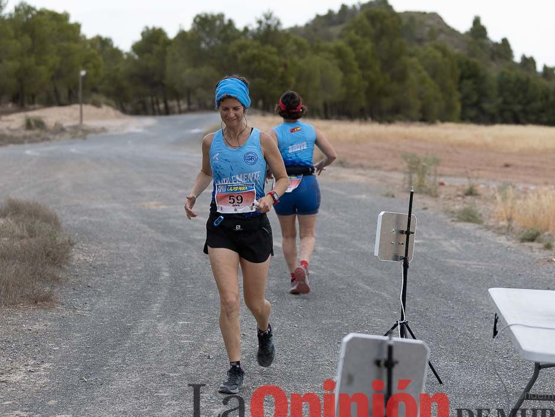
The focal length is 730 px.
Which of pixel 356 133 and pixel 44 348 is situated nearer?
pixel 44 348

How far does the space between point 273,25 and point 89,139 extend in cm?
3768

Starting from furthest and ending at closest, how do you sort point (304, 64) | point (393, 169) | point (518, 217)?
point (304, 64) > point (393, 169) > point (518, 217)

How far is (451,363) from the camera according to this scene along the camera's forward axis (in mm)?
5442

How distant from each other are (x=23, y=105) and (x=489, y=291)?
239 feet

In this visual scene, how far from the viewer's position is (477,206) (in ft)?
50.4

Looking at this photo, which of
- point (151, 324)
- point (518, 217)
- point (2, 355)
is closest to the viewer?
point (2, 355)

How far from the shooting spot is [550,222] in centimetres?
1153

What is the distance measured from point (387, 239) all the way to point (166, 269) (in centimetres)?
413

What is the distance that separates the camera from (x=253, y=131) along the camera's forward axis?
4.75 m

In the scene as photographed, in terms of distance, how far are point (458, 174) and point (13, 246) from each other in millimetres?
19153

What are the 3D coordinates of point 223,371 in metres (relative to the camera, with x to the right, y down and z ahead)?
(-0.38, 1.15, 5.16)

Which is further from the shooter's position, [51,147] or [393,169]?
[51,147]

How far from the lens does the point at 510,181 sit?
22.9 meters

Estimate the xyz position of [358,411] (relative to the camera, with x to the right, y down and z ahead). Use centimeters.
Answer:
(34, 85, 307)

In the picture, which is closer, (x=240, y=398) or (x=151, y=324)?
(x=240, y=398)

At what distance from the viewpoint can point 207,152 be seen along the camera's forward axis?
485cm

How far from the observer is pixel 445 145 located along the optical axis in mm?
39327

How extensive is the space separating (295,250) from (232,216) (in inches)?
125

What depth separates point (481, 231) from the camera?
12.1 m

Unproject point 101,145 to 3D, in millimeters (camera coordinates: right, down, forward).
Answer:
(-9199, -3315, 37697)

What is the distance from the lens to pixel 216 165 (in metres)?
4.67

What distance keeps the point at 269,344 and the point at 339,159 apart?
22.7 metres
